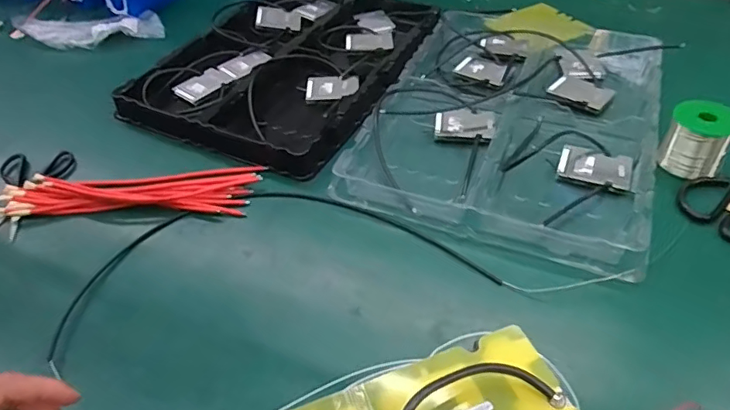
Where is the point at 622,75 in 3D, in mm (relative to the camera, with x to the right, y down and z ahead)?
(393, -198, 794)

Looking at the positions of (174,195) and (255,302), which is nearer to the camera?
(255,302)

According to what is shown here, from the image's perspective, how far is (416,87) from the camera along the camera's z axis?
29.37 inches

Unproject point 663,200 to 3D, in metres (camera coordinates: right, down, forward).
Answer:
(0.339, -0.005, 0.596)

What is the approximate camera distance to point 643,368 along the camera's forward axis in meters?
0.469

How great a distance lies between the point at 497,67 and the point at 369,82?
8.12 inches

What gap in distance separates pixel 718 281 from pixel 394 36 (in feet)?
1.946

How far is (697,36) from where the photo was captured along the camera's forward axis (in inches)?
32.01

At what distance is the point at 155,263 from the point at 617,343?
47.3 centimetres

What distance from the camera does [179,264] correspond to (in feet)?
1.847

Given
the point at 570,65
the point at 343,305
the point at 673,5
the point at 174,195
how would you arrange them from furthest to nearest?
the point at 673,5 → the point at 570,65 → the point at 174,195 → the point at 343,305

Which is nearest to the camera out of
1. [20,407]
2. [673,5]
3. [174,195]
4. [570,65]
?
[20,407]

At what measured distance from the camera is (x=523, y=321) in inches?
19.69

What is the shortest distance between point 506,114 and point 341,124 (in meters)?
0.219

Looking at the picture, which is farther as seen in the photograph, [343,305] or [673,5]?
[673,5]

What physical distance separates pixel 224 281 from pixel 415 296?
0.650ft

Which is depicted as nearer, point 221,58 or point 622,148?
point 622,148

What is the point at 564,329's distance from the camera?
0.495m

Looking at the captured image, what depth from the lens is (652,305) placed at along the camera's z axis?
512 millimetres

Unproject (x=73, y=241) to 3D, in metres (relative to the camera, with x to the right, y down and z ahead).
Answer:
(-0.333, 0.042, 0.590)

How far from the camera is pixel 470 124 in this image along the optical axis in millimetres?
701

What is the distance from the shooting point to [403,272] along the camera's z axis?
546mm

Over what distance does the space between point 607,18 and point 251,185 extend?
71.5 centimetres
